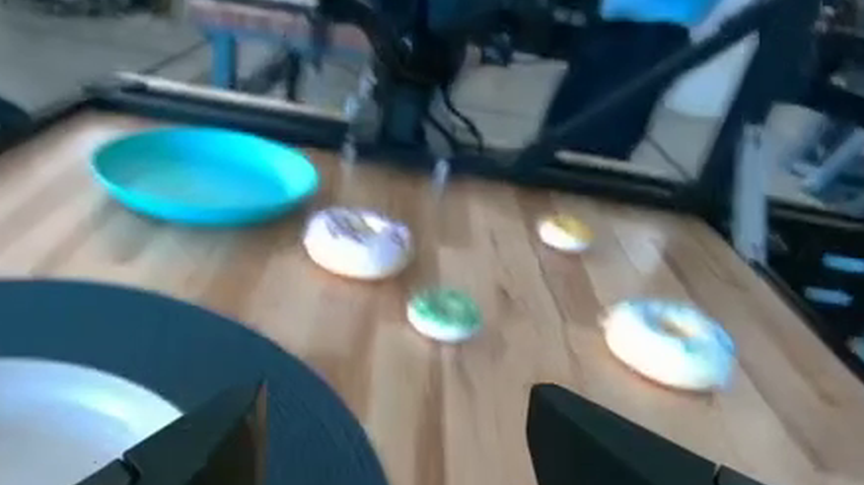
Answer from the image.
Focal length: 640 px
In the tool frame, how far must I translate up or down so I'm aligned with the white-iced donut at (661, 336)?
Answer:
Down by 11.4cm.
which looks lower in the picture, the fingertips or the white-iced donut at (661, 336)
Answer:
The fingertips.
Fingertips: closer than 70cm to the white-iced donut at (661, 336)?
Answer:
Yes.
